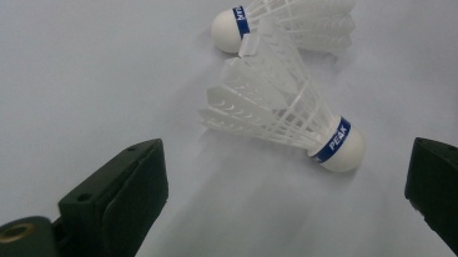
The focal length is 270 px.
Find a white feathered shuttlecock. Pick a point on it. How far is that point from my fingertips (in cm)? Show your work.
Where the fingertips would meet: pixel (281, 151), depth ≈ 11.4 cm
White feathered shuttlecock: pixel (310, 6), depth ≈ 15.0 cm
Forward = object depth - fingertip depth = 15.0 - 11.4 = 3.6 cm
Right of the fingertips ≈ 1.9 cm
Down from the fingertips ≈ -7.8 cm
Straight-line distance = √(forward² + right² + down²) = √(3.6² + 1.9² + (-7.8)²) = 8.8 cm
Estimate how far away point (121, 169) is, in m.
0.07
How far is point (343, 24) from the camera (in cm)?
15.0
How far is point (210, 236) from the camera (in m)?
0.12
